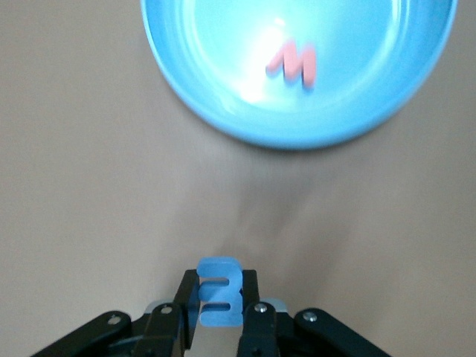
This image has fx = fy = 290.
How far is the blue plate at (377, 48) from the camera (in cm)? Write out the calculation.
Physical size ≈ 16.6 cm
Edge pixels: (163, 74), (428, 74)
Apparent size = 428 − 163 = 265 px
Distance = focal length × physical size / apparent size = 290 × 16.6 / 265 = 18.2 cm
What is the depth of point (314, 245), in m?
0.212
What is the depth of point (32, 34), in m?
0.218
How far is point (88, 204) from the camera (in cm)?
22.0
